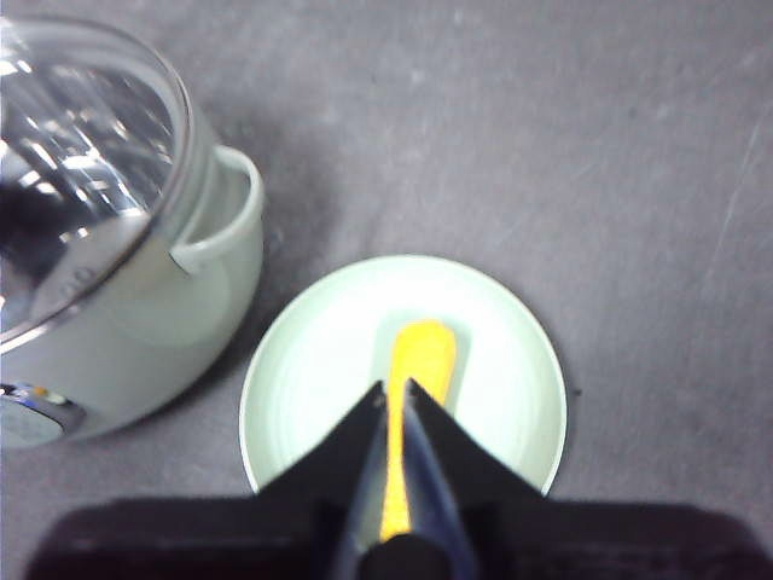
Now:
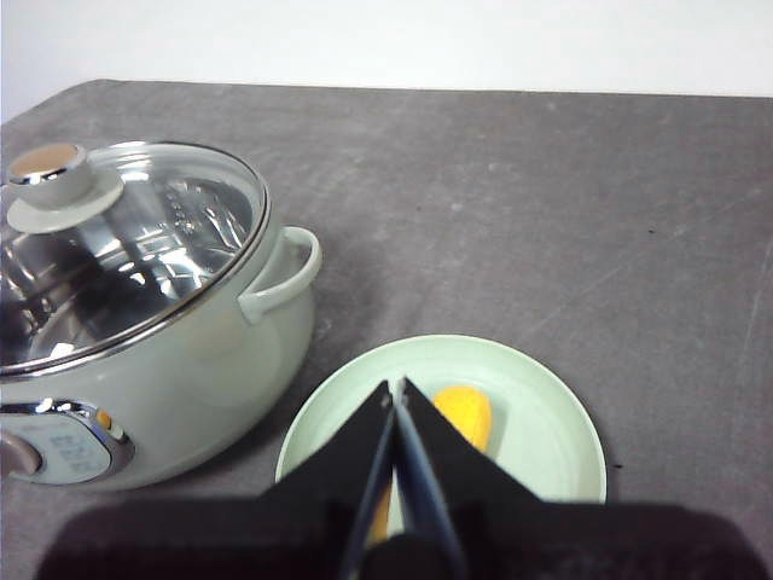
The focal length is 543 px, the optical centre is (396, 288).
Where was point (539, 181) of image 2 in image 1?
[512, 42]
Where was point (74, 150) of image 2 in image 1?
out of view
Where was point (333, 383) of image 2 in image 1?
[291, 315]
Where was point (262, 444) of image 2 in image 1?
[223, 377]
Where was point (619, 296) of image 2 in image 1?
[591, 198]
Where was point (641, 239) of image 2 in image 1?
[621, 124]
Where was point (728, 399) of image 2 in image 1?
[691, 317]
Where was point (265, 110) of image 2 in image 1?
out of view
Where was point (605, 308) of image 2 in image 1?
[576, 213]
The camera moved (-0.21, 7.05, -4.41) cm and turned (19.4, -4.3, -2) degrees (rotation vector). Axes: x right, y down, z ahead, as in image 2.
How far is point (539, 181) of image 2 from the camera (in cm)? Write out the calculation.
Same point in image 1: (512, 42)
Lens distortion: small
Corrected for the turn = (512, 42) rotated by (-19.4, 4.3, 2) degrees = (549, 243)
Disparity in y = 243 − 181 = 62 px
Pixels from centre = 243 − 288 = -45 px
Depth = (focal length × move down − pixels from centre × move ahead) ÷ disparity = (543 × 7.05 − (-45) × (-4.41)) ÷ 62 = (3828.15 − 198.45) ÷ 62 = 3629.7 ÷ 62 = 58.5 cm
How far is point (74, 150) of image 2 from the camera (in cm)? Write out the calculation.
Same point in image 1: out of view, so can't triangulate
Depth by eye ≈ 34.5 cm
